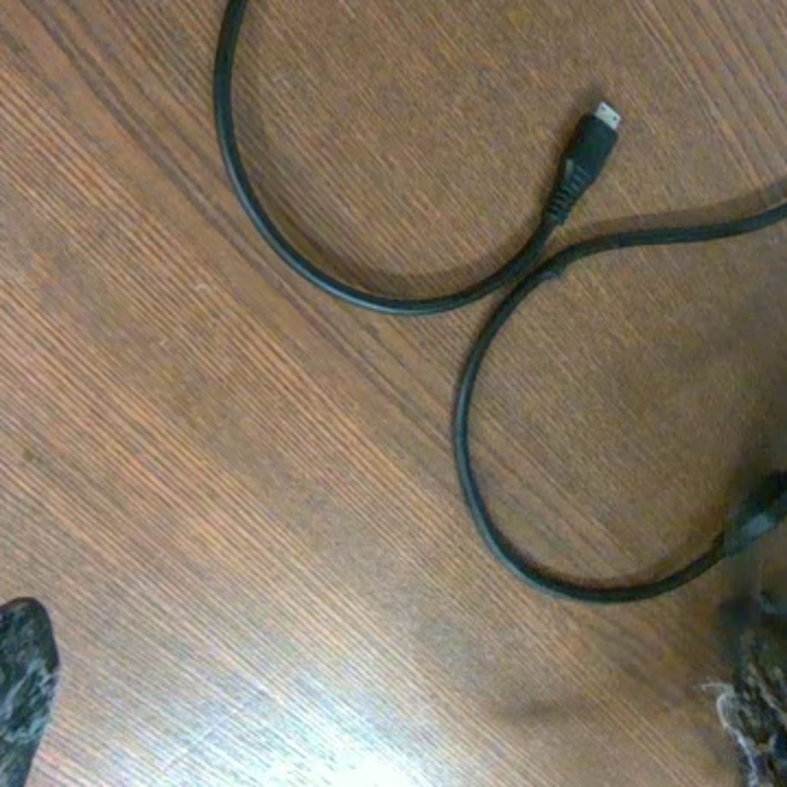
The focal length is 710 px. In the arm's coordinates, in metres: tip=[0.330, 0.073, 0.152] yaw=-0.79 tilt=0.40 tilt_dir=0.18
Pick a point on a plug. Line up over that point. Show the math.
Plug: at (785, 488)
Where the gripper would land: (299, 431)
Error right in the picture ≈ 0.207 m
Error up in the picture ≈ -0.031 m
Picture right, in the arm's axes = (cos(yaw), sin(yaw)) = (cos(-0.79), sin(-0.79)) = (0.704, -0.710)
Picture up, in the arm's axes = (-sin(yaw), cos(yaw)) = (0.710, 0.704)
Move = error right × picture right + error up × picture up = 0.207 × (0.704, -0.710) + (-0.031) × (0.710, 0.704) = (0.124, -0.169) m
Target = tip + move = (0.330, 0.073) + (0.124, -0.169) = (0.454, -0.096) m
Length of the move = √(0.124² + (-0.169)²) = 0.210 m
Lined up before moving (within 0.02 m)? 0.210 ≥ 0.02, so no
